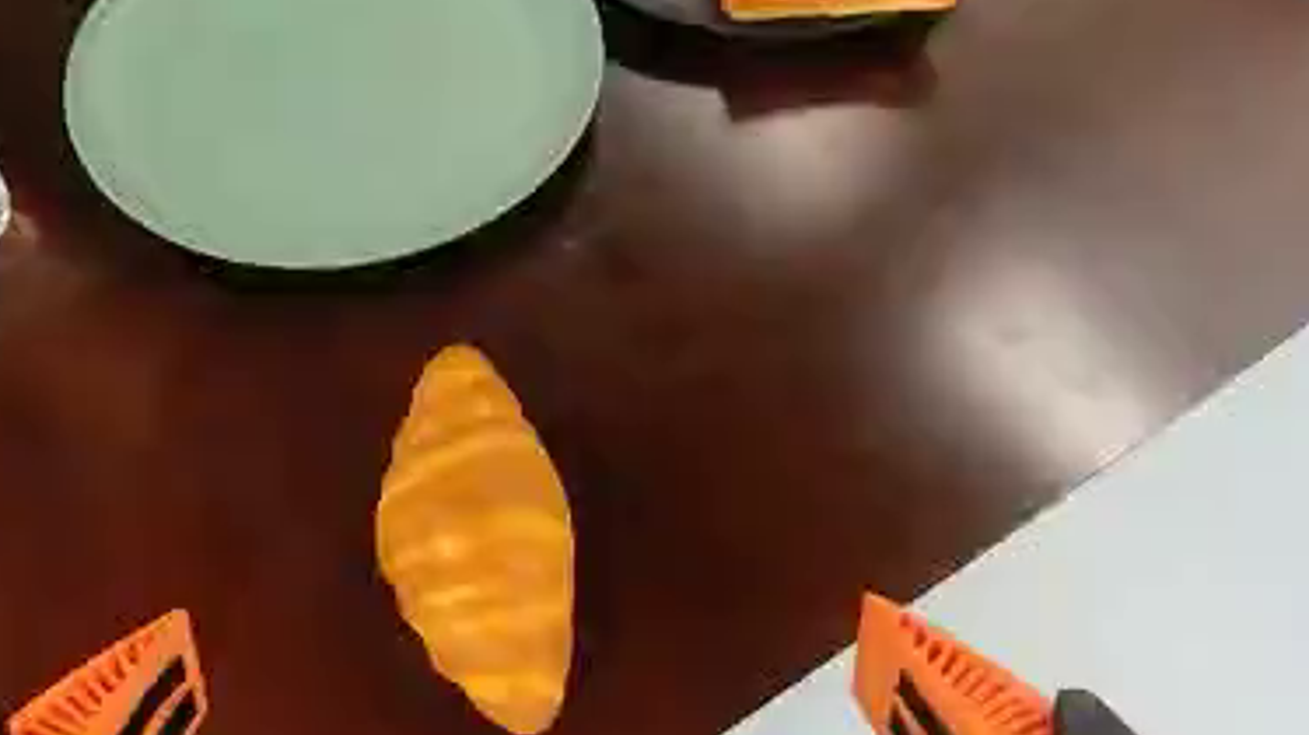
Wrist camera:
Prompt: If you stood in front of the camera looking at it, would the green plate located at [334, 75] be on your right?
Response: Yes

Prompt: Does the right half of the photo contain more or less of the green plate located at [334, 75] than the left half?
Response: Less

